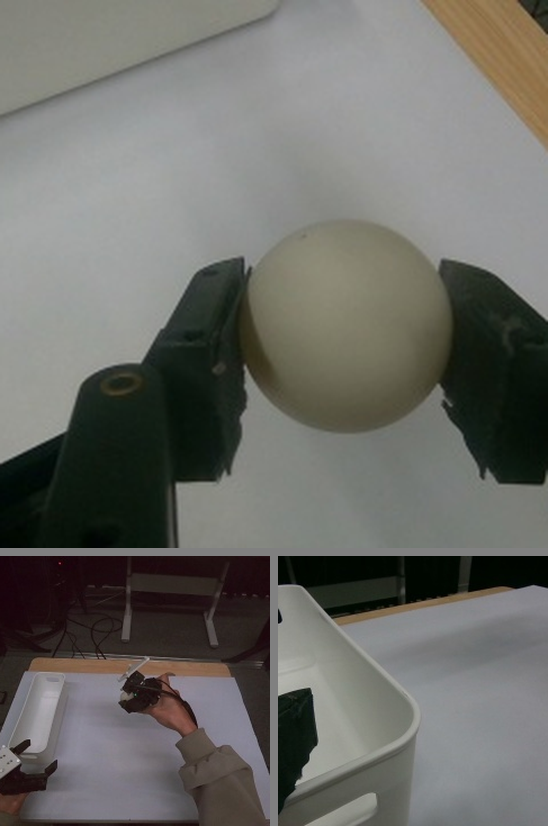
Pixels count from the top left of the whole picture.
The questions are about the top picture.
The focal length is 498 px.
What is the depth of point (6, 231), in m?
0.260
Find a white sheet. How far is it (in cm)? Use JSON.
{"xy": [40, 261], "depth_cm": 25.8}
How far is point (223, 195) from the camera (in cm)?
28.5
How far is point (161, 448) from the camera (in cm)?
5.8
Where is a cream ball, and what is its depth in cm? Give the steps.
Pixel: (345, 327)
Endpoints: (245, 326), (451, 326)
Size in the image = 451 − 245 = 206 px
Physical size ≈ 3.7 cm
Distance = focal length × physical size ÷ size in the image = 498 × 3.7 ÷ 206 = 8.9 cm
